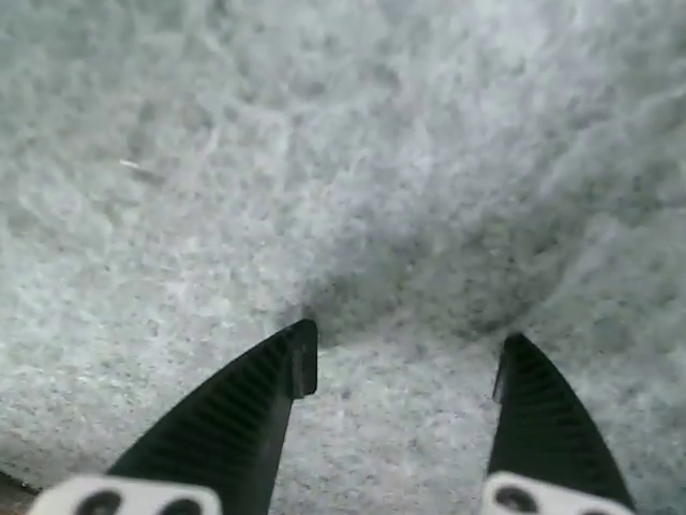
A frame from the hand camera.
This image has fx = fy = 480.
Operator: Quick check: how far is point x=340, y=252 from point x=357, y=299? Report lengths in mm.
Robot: 14 mm
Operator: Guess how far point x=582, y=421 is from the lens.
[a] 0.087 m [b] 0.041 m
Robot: a
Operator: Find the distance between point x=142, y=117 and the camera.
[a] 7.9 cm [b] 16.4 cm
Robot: a
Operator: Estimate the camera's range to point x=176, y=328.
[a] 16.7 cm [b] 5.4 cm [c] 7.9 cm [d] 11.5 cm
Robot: d
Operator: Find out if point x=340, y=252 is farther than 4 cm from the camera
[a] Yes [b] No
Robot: a
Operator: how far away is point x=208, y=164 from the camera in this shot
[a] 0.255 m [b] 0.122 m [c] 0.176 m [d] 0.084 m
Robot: d
